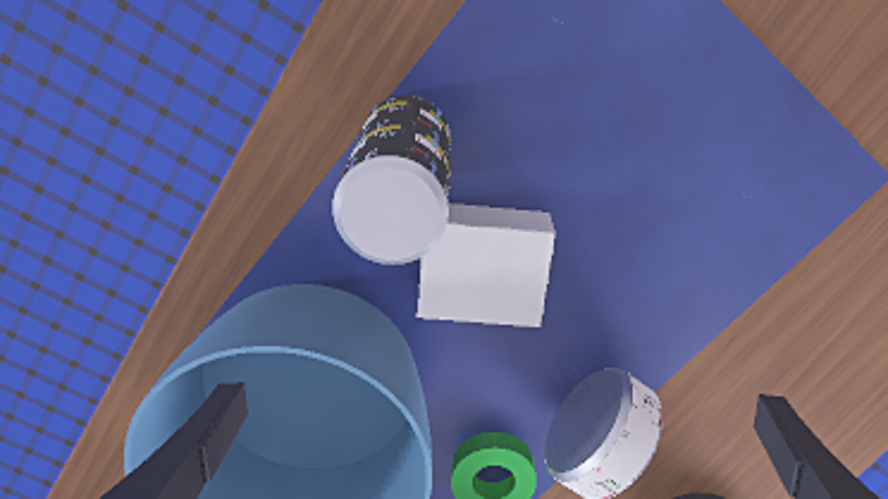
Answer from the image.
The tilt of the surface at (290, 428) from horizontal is 0 degrees.
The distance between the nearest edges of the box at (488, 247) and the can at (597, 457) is 6cm.
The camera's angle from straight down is 23 degrees.
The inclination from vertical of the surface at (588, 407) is 0 degrees.
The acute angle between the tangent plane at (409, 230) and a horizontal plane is 0 degrees.
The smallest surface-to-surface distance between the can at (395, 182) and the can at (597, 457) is 18cm.
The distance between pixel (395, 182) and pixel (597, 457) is 23cm.
